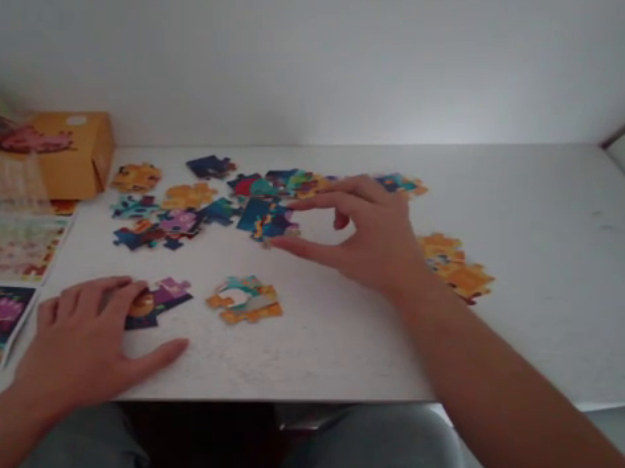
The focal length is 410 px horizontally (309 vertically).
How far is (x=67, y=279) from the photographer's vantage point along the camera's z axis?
37.8 cm

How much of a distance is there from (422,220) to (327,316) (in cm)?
20.8

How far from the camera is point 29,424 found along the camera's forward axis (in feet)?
0.750

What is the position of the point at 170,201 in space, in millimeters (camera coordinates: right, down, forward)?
(-165, -54, 486)

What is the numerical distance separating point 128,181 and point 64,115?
128 mm

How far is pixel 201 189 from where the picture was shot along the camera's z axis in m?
0.514

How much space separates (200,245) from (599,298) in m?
0.406

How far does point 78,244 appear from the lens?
41.5 centimetres

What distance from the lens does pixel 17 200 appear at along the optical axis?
408mm

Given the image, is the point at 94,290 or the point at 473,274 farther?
the point at 473,274

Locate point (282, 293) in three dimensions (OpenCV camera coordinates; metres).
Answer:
(-0.028, 0.077, 0.414)

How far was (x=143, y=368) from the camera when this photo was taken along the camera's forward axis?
30.0cm

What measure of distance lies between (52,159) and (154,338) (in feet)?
0.965

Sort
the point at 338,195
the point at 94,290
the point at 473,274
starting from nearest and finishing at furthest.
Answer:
the point at 94,290 < the point at 338,195 < the point at 473,274

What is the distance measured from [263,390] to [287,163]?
38.7 cm

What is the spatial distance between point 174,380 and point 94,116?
1.383 feet

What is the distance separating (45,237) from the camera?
414 mm

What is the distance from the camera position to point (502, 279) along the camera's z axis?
479 millimetres

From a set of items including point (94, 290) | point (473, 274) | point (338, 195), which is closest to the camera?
point (94, 290)

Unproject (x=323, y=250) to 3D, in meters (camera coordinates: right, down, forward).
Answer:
(0.009, 0.020, 0.383)

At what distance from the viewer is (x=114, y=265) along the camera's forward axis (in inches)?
15.84

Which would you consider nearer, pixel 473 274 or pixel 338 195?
pixel 338 195
